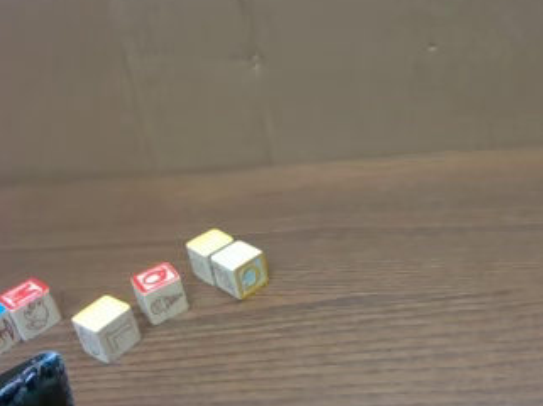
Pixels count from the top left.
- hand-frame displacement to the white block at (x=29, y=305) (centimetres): 22.9 left, 18.3 down, 26.1 forward
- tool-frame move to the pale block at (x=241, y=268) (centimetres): 7.1 left, 16.1 down, 27.9 forward
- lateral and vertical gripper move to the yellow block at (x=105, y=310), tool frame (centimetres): 16.0 left, 17.0 down
